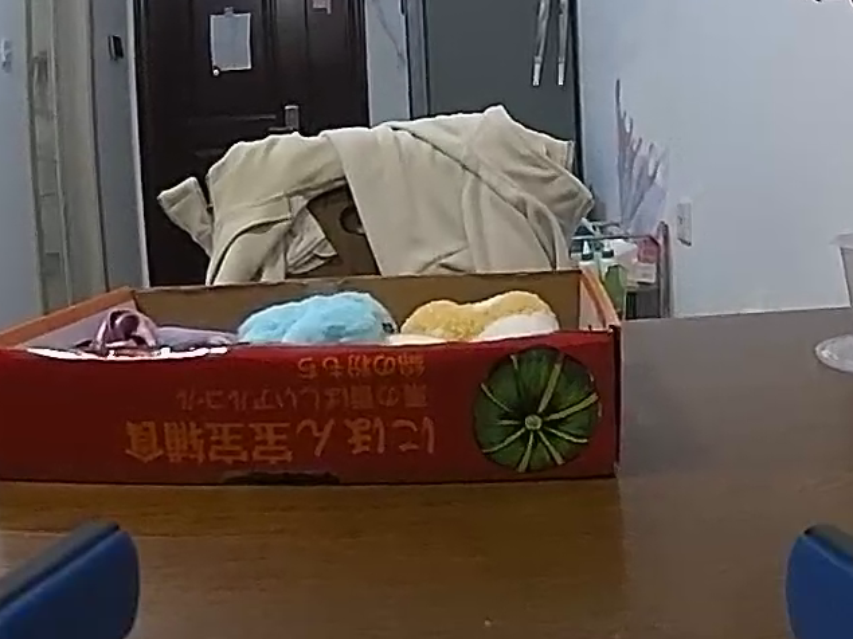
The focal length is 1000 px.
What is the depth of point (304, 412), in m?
0.461
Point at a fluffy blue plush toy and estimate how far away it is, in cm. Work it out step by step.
Pixel: (332, 306)
Opposite edges: (246, 320), (388, 316)
Size in the image = √((388 − 246)² + (320 − 316)²) = 142 px
True size ≈ 8.6 cm
Depth = focal length × true size ÷ size in the image = 1000 × 8.6 ÷ 142 = 60.6 cm
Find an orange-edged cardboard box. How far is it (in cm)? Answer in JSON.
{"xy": [466, 410], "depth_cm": 45.7}
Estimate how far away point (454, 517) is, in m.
0.425
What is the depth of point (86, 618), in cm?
11.3
